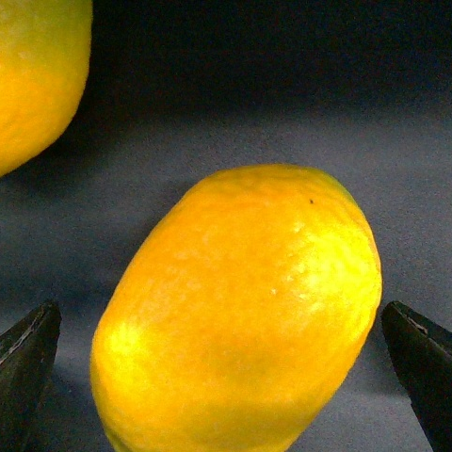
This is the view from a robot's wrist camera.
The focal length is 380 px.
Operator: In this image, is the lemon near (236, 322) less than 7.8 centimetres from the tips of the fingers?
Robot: yes
